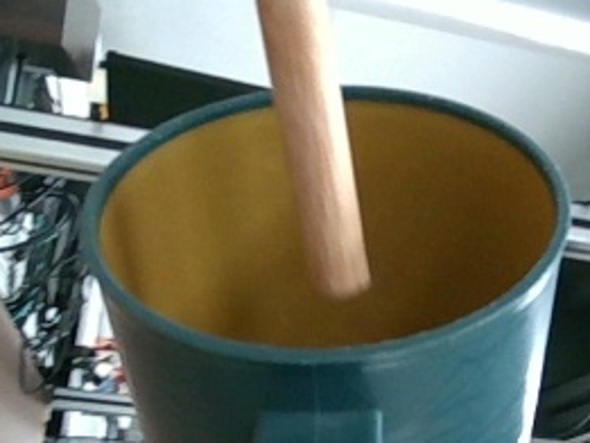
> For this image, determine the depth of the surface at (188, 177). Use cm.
It's about 16.1 centimeters away.
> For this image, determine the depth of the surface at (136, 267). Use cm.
It's about 15.0 centimeters away.
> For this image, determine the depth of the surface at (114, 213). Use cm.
It's about 14.3 centimeters away.
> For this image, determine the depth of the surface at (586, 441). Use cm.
It's about 184.7 centimeters away.
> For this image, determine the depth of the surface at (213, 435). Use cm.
It's about 12.1 centimeters away.
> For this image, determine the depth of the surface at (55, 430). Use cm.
It's about 232.8 centimeters away.
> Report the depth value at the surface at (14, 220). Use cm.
Roughly 115.2 centimeters.
